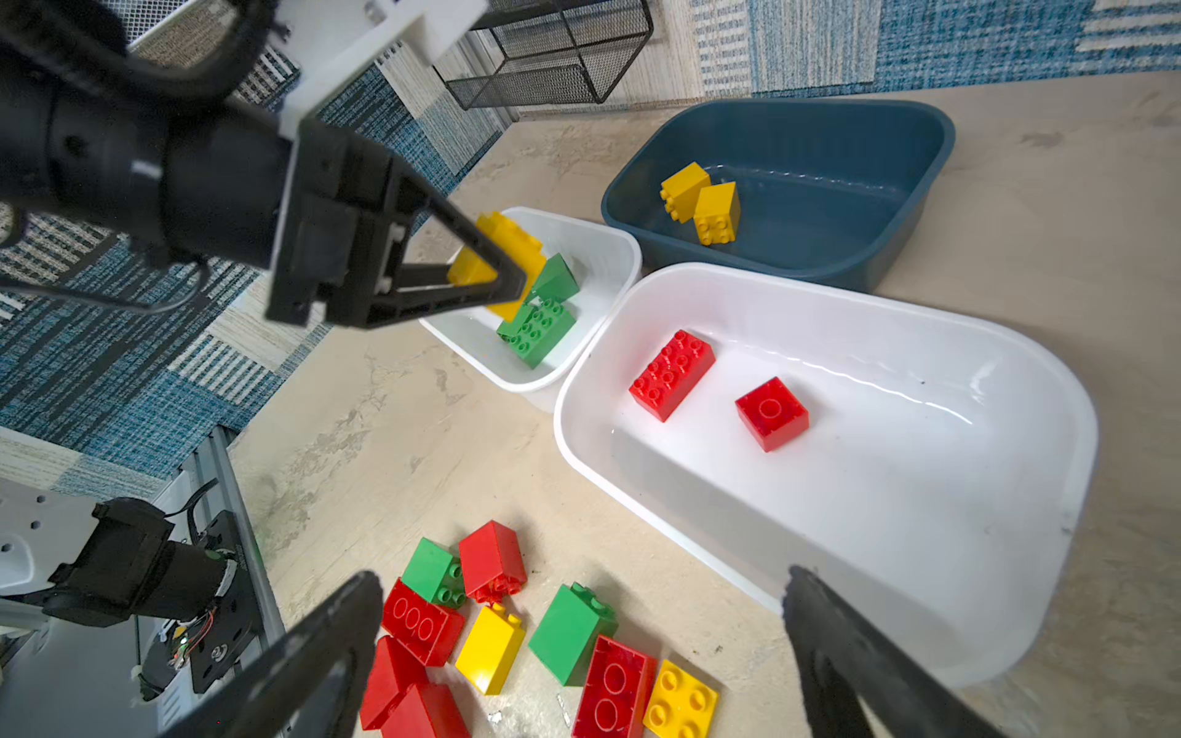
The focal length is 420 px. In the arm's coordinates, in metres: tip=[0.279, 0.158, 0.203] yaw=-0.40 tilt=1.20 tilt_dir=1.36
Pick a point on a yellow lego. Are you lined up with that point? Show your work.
Yellow lego: pixel (486, 659)
Spot straight below the gripper: (726, 672)
Gap right in the picture ~ -0.153 m
Gap up in the picture ~ 0.012 m
Picture right, in the arm's axes = (cos(yaw), sin(yaw)) = (cos(-0.40), sin(-0.40)) = (0.921, -0.389)
Picture up, in the arm's axes = (-sin(yaw), cos(yaw)) = (0.389, 0.921)
Move = gap right * picture right + gap up * picture up = -0.153 * (0.921, -0.389) + 0.012 * (0.389, 0.921) = (-0.136, 0.071) m
New position = tip + move = (0.279, 0.158) + (-0.136, 0.071) = (0.143, 0.229) m
Length of the move = sqrt((-0.136)**2 + 0.071**2) = 0.153 m
Lined up (within 0.02 m)? 0.153 >= 0.02, so no
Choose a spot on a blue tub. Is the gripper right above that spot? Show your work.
Blue tub: pixel (834, 167)
Spot straight below the gripper: (726, 672)
Gap right in the picture ~ 0.168 m
Gap up in the picture ~ 0.323 m
Picture right, in the arm's axes = (cos(yaw), sin(yaw)) = (cos(-0.40), sin(-0.40)) = (0.921, -0.389)
Picture up, in the arm's axes = (-sin(yaw), cos(yaw)) = (0.389, 0.921)
Move = gap right * picture right + gap up * picture up = 0.168 * (0.921, -0.389) + 0.323 * (0.389, 0.921) = (0.280, 0.232) m
New position = tip + move = (0.279, 0.158) + (0.280, 0.232) = (0.559, 0.390) m
Length of the move = sqrt(0.280**2 + 0.232**2) = 0.364 m
Lined up (within 0.02 m)? 0.364 >= 0.02, so no
